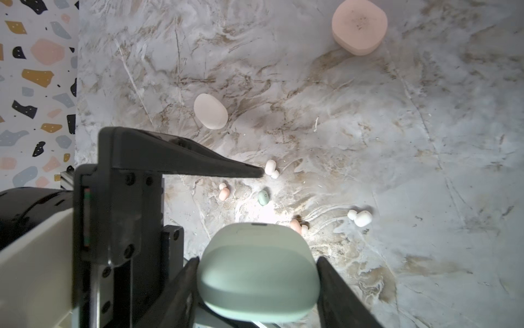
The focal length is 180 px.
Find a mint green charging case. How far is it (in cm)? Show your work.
Pixel: (257, 275)
Edge pixels: (198, 268), (318, 276)
Span in pixels = √((318 − 198)² + (276 − 268)²) = 120 px
Actual span ≈ 5.5 cm
Distance from the camera = focal length × actual span / span in pixels = 180 × 5.5 / 120 = 8.2 cm
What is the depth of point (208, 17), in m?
0.30
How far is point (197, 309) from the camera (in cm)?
13.1
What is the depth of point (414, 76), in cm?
20.3
